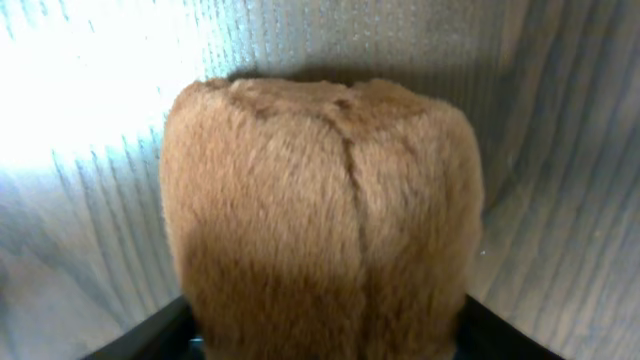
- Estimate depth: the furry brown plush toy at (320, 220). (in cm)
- 7.2 centimetres
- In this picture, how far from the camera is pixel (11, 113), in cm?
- 12.3 centimetres
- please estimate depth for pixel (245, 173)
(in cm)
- 7.5 centimetres
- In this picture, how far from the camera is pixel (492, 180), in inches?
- 5.6 inches
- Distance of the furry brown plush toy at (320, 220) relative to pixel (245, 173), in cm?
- 2.0 centimetres
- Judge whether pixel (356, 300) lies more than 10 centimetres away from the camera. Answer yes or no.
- no
